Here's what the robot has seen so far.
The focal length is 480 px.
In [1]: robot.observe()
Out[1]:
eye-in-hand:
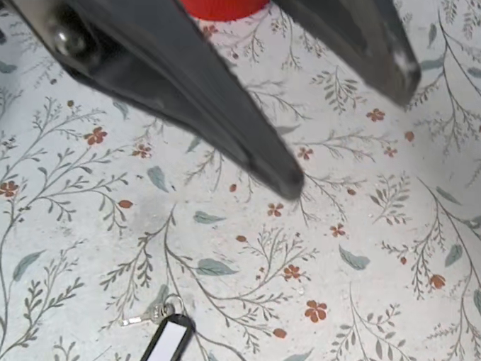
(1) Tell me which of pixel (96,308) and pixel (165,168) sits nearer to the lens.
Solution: pixel (96,308)
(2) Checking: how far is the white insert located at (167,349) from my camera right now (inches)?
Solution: about 13.3in
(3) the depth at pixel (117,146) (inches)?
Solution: about 18.6in
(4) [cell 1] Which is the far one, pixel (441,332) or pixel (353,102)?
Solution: pixel (353,102)
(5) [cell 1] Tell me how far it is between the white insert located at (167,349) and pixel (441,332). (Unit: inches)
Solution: about 7.4in
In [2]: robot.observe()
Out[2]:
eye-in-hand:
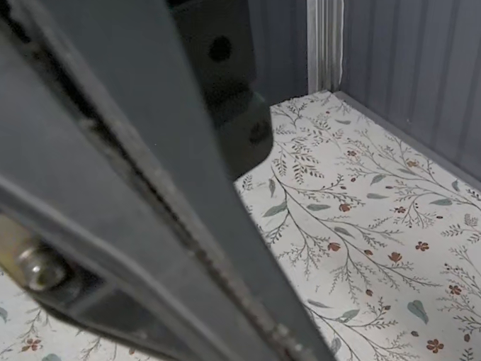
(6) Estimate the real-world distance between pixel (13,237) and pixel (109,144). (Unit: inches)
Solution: about 1.4in
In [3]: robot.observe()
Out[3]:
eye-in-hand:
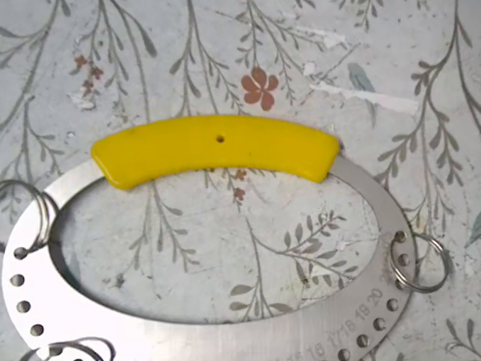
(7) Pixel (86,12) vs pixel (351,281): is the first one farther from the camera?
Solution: yes
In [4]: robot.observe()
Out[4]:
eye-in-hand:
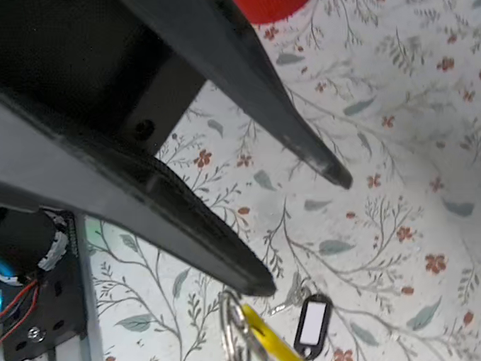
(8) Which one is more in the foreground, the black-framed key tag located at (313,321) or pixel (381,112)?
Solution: the black-framed key tag located at (313,321)
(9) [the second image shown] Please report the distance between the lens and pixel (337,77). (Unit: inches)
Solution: about 36.3in
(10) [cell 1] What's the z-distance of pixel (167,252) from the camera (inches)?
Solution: about 15.4in
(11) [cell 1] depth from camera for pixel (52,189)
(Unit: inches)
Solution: about 17.8in
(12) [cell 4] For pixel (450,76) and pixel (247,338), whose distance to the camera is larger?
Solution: pixel (450,76)
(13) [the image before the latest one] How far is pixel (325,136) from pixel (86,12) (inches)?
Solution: about 3.6in
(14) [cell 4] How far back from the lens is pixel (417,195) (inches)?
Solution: about 14.7in
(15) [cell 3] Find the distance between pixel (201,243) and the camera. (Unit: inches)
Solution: about 7.0in
